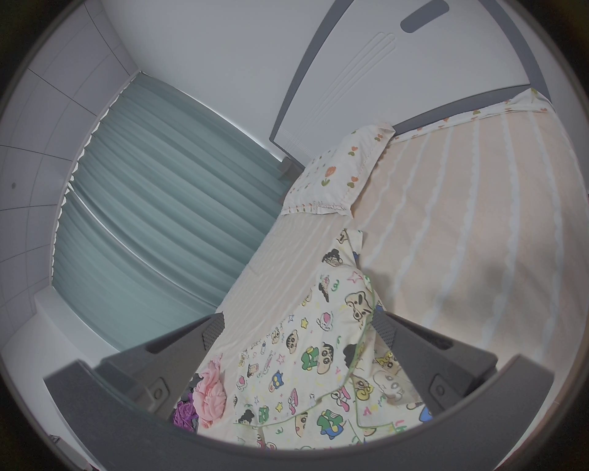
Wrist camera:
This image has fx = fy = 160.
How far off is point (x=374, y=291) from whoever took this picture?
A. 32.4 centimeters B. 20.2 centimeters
B
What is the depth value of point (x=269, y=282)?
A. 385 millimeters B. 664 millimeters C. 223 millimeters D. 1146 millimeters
B
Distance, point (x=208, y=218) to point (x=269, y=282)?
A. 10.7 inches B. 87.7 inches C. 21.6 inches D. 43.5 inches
D
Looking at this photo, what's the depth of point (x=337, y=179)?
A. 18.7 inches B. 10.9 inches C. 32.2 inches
A
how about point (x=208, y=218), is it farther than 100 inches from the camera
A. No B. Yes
A
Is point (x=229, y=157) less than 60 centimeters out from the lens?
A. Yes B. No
B
